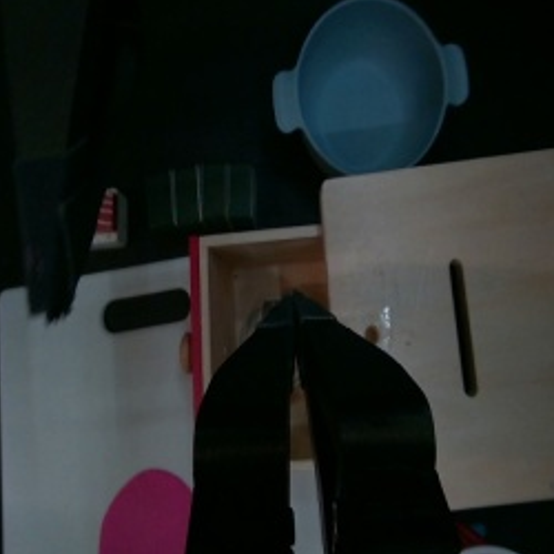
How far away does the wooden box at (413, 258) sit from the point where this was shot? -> 21.9 cm from the camera.
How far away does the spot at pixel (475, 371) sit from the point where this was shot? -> 20.8 cm from the camera.
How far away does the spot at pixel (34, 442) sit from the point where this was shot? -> 30.8 cm from the camera.
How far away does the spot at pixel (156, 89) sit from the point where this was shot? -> 35.1 cm from the camera.
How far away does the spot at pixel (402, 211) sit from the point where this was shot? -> 22.4 cm from the camera.
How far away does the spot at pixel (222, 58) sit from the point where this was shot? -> 35.2 cm from the camera.
